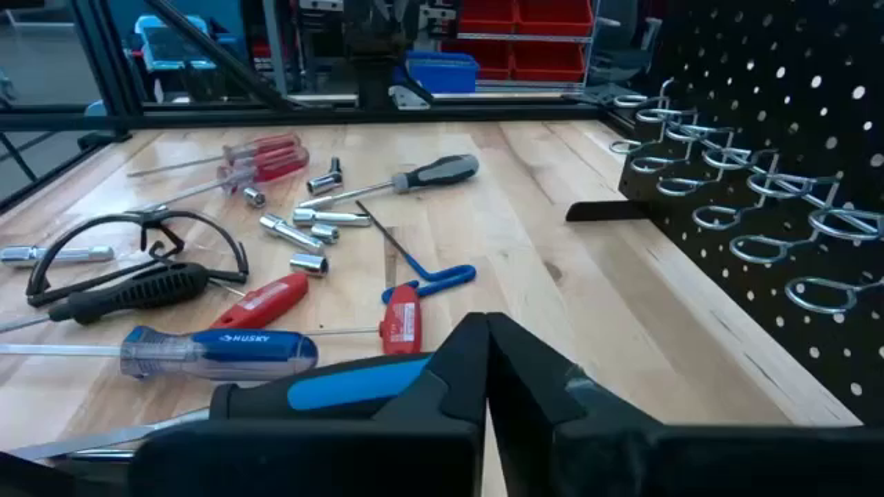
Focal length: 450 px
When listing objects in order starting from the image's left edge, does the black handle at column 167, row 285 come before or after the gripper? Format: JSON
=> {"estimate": "before"}
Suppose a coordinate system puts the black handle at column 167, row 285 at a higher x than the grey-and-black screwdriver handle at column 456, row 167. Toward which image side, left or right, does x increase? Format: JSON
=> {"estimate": "left"}
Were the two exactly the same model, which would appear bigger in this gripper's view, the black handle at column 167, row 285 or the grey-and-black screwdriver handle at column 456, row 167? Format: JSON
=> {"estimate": "the black handle"}
